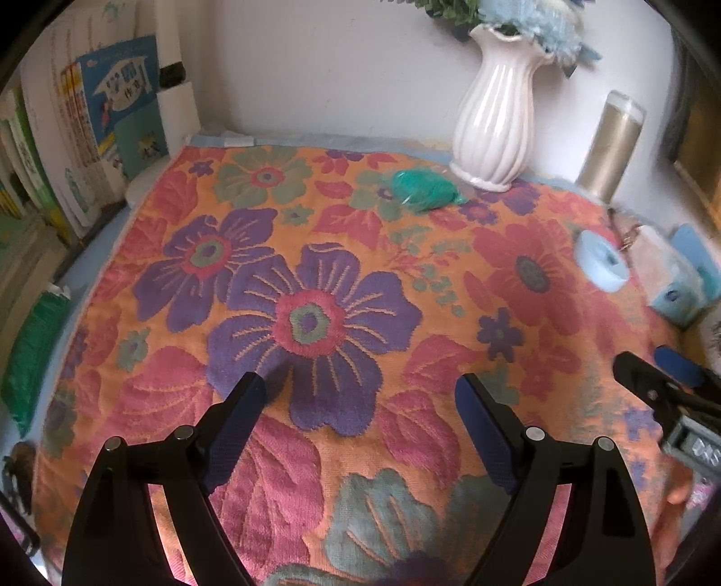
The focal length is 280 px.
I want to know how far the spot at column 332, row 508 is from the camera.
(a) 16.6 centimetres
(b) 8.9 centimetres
b
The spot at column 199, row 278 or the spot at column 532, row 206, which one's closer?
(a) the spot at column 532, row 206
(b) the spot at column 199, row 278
b
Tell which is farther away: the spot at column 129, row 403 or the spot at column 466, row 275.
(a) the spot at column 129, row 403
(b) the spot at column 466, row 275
b
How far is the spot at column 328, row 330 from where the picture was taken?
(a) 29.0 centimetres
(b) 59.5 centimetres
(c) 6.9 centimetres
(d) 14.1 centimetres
d
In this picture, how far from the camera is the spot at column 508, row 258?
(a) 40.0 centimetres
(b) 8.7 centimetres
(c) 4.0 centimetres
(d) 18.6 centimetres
d
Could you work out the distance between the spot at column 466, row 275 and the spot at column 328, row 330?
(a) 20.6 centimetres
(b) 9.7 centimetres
b
